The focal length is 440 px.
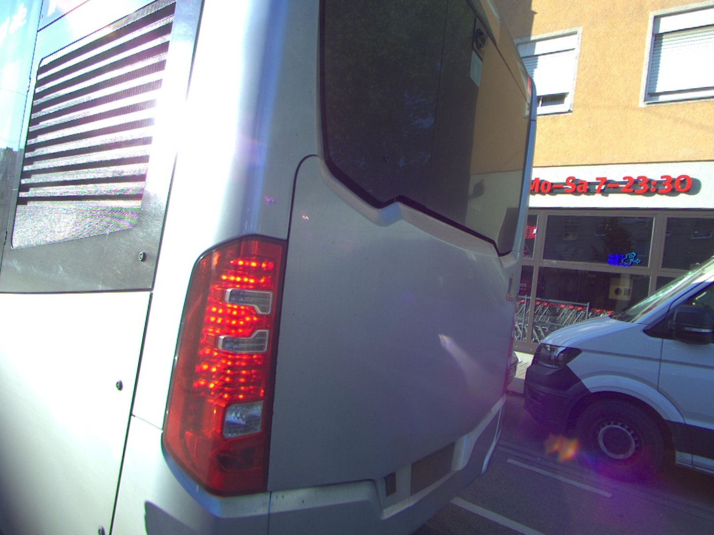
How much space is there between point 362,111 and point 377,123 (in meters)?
0.06

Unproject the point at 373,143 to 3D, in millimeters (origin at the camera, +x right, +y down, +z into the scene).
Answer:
(55, -377, 1408)

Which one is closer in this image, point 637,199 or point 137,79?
point 137,79

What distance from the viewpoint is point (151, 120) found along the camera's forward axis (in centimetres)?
143

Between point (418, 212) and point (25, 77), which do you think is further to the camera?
point (25, 77)

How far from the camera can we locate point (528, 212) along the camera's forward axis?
289 centimetres

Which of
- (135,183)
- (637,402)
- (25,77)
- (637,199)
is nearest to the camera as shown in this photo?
(135,183)

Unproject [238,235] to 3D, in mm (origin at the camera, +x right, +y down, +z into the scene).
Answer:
(-303, -79, 1132)

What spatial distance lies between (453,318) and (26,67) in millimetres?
2159

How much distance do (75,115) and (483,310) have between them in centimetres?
206

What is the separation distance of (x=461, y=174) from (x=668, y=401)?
3325 mm

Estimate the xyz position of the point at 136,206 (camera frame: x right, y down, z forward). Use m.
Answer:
(-0.78, -0.21, 1.56)

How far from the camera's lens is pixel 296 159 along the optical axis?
113cm

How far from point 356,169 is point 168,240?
0.58 m

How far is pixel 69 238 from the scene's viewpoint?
1569 mm

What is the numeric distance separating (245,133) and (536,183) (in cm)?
231

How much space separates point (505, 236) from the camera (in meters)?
2.54

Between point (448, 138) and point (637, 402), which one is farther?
point (637, 402)

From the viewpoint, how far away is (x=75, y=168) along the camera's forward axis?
1.92m

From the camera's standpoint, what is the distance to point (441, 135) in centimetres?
178

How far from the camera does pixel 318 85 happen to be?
115 centimetres

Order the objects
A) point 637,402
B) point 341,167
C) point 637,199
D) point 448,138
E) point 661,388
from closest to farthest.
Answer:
point 341,167, point 448,138, point 661,388, point 637,402, point 637,199

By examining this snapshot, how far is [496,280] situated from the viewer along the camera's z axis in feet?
7.76
